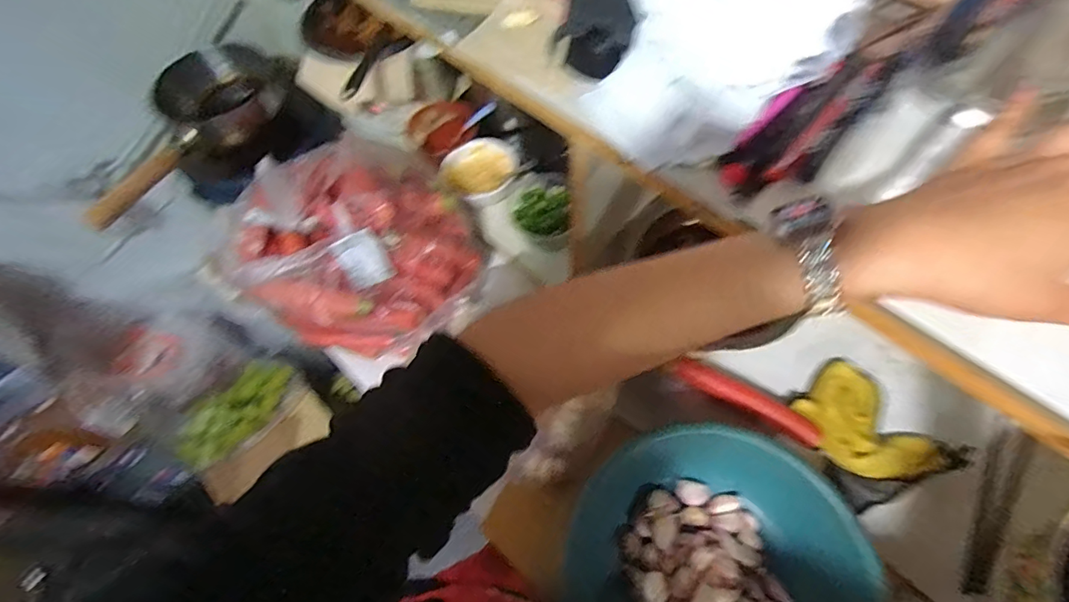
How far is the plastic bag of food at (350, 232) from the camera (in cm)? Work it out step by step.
Edge pixels: (257, 174), (452, 313)
Real size ≈ 32.0 cm
Apparent size = √((452 − 257)² + (313 − 174)²) = 239 px
Focal length ≈ 480 px
Distance = focal length × real size ÷ apparent size = 480 × 32.0 ÷ 239 = 64.3 cm
